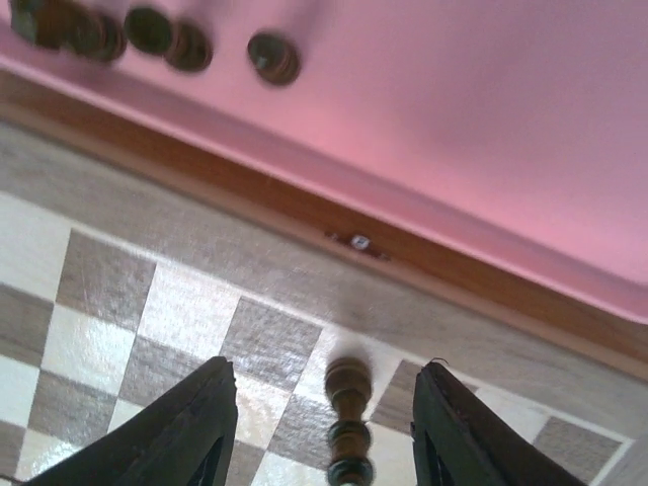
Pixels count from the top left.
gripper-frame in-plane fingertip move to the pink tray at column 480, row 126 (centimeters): 5 to the right; 5 up
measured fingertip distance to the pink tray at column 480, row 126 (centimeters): 10
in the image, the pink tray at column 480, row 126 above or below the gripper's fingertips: above
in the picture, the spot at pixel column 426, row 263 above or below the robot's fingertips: above
